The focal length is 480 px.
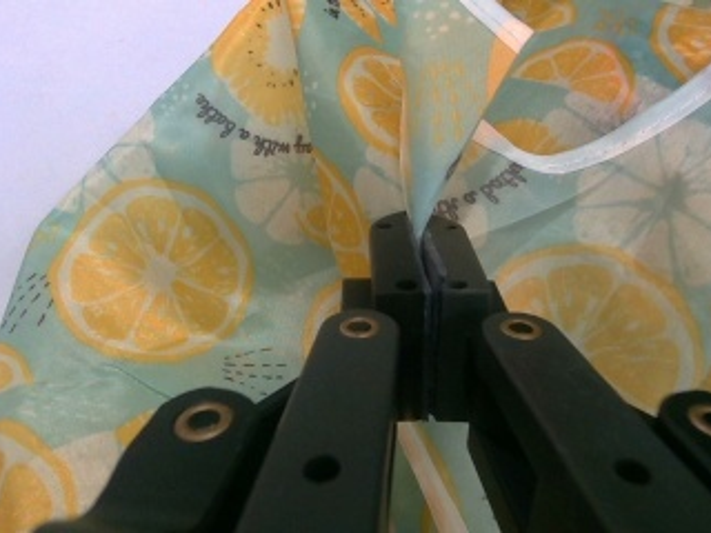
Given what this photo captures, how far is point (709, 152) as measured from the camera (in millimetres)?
135

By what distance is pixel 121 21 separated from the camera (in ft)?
0.706

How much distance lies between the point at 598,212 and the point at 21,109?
208 millimetres

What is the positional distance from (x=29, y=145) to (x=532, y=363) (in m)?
0.191

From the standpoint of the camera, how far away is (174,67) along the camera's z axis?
0.205m

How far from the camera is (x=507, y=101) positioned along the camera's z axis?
0.490ft

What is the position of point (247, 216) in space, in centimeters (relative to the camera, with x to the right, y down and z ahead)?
(-3.0, -1.4, 13.5)

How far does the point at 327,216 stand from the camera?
137mm

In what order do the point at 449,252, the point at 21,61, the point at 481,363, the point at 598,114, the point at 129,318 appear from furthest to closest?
the point at 21,61
the point at 598,114
the point at 129,318
the point at 449,252
the point at 481,363

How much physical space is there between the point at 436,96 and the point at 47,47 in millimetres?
179

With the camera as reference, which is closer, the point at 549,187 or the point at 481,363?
the point at 481,363

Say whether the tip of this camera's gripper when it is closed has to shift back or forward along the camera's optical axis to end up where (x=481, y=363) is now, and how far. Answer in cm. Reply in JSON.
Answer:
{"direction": "back", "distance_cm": 3.2}

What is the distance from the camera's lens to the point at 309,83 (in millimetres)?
127

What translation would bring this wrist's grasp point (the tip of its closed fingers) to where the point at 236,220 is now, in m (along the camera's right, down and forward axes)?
(-0.043, -0.008, 0.026)

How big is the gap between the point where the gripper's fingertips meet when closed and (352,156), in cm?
3.3

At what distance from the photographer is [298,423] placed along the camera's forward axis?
5.9 cm

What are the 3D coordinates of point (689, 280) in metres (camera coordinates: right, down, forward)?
(0.096, 0.004, 0.132)

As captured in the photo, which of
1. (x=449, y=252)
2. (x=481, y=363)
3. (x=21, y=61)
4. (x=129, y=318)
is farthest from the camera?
(x=21, y=61)

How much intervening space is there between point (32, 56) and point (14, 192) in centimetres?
6.8

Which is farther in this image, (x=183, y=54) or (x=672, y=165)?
(x=183, y=54)

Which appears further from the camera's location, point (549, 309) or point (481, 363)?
point (549, 309)

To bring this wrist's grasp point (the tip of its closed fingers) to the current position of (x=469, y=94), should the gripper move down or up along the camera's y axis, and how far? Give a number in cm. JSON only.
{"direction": "up", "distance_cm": 3.4}

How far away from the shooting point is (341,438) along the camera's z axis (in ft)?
0.185

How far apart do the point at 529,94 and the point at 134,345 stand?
0.135 meters

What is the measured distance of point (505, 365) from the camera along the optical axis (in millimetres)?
67

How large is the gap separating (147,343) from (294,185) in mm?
56

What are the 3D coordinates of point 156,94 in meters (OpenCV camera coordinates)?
(-0.080, -0.069, 0.197)
